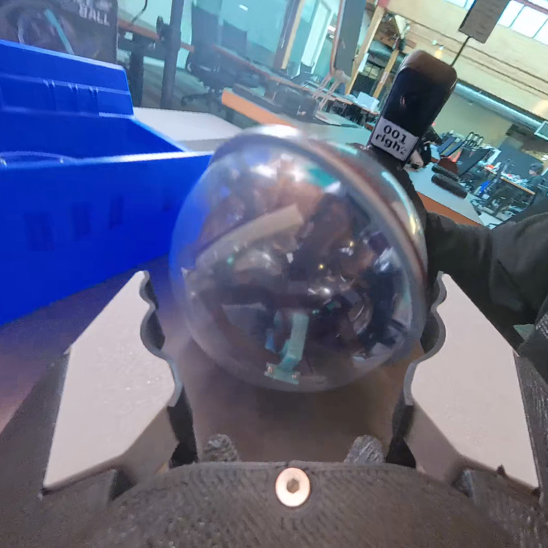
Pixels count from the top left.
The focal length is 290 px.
How far back from the lens is the spot at pixel x=149, y=310 in millimeters? Don't use digits.
Answer:
One hundred one millimetres.
Estimate the depth separation of the spot at pixel x=277, y=206 relative to the spot at pixel x=163, y=403. In millimeters, please. Don't use digits.
Answer:
Fifty-eight millimetres.
Compared to the spot at pixel x=171, y=382, how much farther from the lens is the spot at pixel x=244, y=422 in millimeters? Don't use digits.
Answer:
One hundred five millimetres.
If you measured from the camera, would the spot at pixel x=67, y=277 or the spot at pixel x=283, y=497 be closer?
Answer:
The spot at pixel x=283, y=497.
Not the pixel distance, the real one: how far is the spot at pixel x=171, y=382 from the spot at pixel x=149, y=310 in millimeters? Don't use digits.
Answer:
Thirty-five millimetres.
Tell me the distance between the spot at pixel x=163, y=403 and the spot at pixel x=67, y=277. In millimeters, please. Don't use digits.
Answer:
One hundred seventy-five millimetres.
